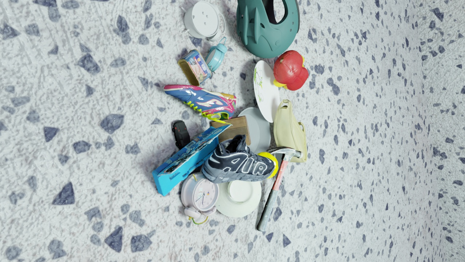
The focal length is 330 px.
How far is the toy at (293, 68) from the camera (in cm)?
124.0
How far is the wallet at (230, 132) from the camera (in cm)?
108.7
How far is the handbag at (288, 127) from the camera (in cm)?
128.6
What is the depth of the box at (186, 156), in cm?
96.2
